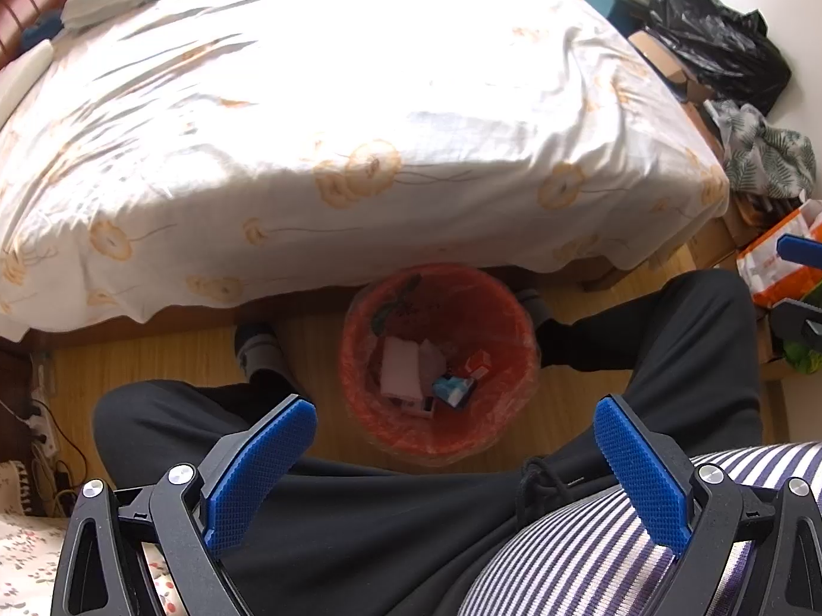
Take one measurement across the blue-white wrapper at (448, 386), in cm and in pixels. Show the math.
Actual span ≈ 6.9 cm
Edge pixels: (435, 380), (469, 396)
Span in pixels = sqrt((469 - 435)^2 + (396 - 380)^2) = 38 px
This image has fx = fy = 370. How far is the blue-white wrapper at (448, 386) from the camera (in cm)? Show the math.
Depth = focal length * actual span / span in pixels = 370 * 6.9 / 38 = 67.2 cm
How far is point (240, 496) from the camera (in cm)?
7.7
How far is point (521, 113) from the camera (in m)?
0.42
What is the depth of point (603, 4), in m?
1.19
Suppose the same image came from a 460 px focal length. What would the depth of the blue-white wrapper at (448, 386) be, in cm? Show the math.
Depth = focal length * actual span / span in pixels = 460 * 6.9 / 38 = 83.5 cm
